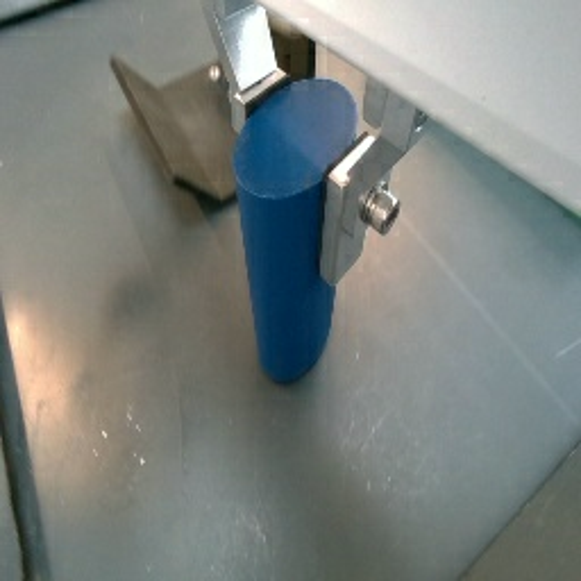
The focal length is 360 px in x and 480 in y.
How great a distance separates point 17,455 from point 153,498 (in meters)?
0.07

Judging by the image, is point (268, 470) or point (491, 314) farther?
point (491, 314)

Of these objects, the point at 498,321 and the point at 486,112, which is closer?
the point at 486,112

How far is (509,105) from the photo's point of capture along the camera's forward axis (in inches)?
2.48

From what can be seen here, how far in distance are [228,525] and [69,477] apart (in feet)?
0.27

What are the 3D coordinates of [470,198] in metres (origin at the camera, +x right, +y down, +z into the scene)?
(0.132, -0.049, 0.249)

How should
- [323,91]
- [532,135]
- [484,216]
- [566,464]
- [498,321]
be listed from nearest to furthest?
[532,135] → [323,91] → [566,464] → [498,321] → [484,216]

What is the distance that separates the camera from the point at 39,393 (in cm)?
19.4

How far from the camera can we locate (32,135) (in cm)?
28.8

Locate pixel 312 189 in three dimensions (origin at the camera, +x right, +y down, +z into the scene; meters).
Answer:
(0.009, -0.024, 0.112)

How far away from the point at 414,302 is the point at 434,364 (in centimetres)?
3.1

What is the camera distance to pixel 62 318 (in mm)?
214

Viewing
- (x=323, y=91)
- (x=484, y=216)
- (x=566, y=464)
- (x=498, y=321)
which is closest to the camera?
(x=323, y=91)

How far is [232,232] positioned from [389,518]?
15.7 centimetres

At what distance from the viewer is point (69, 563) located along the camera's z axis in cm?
16.0

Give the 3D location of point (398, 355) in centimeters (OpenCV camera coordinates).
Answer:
(6.5, 2.8, 20.0)

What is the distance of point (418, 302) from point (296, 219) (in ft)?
0.42

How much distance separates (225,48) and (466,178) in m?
0.21

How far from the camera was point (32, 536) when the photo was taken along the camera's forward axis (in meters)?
0.17

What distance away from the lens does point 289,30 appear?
0.23 meters

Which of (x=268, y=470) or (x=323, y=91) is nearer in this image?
(x=323, y=91)

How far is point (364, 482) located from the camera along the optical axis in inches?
6.77

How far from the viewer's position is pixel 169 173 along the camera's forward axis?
213 mm
